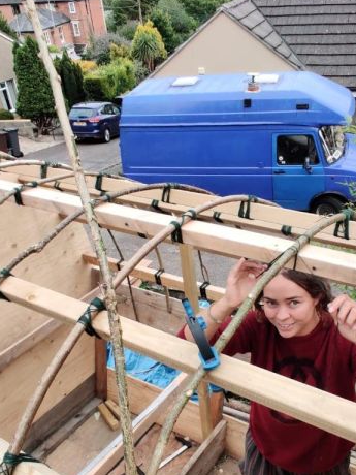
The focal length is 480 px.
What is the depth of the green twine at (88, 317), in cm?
168.1
